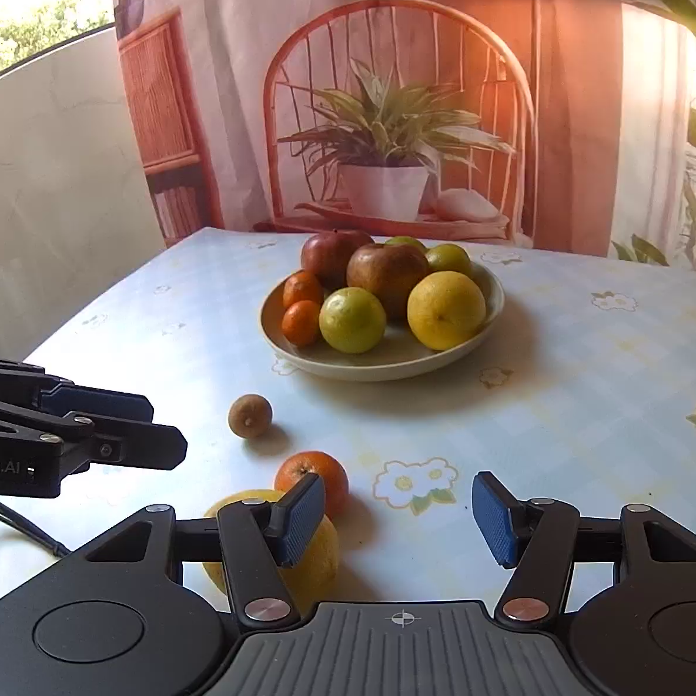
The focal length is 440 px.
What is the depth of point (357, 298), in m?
0.310
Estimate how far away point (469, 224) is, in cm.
59.8
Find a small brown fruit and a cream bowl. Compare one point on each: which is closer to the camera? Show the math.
Small brown fruit: at (249, 415), depth ≈ 26.1 cm
Cream bowl: at (480, 334), depth ≈ 29.8 cm
Comparison: 26.1 < 29.8
Answer: small brown fruit
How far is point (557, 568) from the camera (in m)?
0.067
